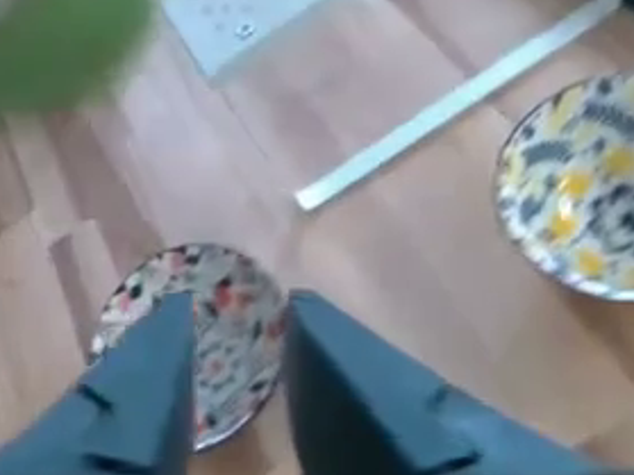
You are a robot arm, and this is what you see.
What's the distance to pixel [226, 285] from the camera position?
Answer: 44.2 centimetres
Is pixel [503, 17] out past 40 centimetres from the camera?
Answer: Yes
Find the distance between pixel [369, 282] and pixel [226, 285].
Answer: 8.4 centimetres
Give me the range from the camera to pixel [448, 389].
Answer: 7.9 centimetres
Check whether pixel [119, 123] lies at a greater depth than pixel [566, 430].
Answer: Yes
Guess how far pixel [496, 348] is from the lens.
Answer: 41.3 centimetres
